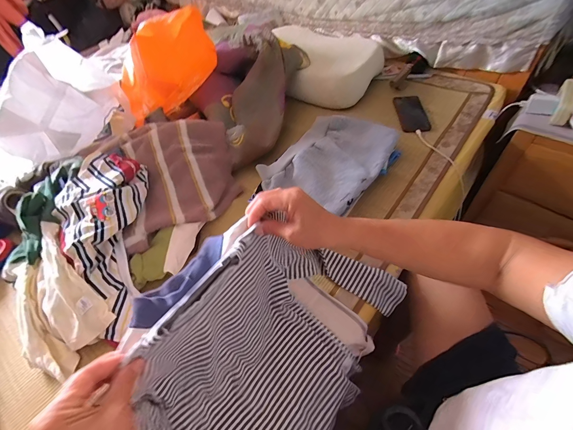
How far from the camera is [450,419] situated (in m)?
0.335

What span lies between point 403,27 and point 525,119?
1.580 ft

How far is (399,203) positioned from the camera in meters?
0.665

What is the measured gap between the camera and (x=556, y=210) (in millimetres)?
783

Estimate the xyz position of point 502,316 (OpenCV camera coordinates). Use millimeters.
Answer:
(375, 175, 492)

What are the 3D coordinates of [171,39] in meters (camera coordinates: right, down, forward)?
(-0.298, -0.456, 0.737)

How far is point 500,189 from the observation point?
32.83 inches

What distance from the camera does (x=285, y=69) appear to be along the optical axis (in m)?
0.865

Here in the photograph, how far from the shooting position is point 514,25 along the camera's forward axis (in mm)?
784

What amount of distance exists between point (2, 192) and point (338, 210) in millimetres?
795

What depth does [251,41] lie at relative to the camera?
2.917 feet

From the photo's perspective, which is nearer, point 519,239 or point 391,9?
point 519,239

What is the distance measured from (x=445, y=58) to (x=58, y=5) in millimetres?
1843

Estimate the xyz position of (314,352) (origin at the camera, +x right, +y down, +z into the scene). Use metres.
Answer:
(0.046, 0.224, 0.463)

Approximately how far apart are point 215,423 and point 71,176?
55.1cm

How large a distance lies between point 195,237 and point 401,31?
3.125 ft

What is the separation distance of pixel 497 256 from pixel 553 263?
0.050 m

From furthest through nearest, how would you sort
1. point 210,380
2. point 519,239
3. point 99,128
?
point 99,128
point 210,380
point 519,239

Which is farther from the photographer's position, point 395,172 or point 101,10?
point 101,10

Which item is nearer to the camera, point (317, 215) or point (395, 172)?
point (317, 215)

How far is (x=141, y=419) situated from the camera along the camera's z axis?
0.317 m

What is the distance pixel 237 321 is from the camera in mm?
406

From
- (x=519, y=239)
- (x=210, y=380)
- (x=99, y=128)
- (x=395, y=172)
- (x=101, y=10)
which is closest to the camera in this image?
(x=519, y=239)
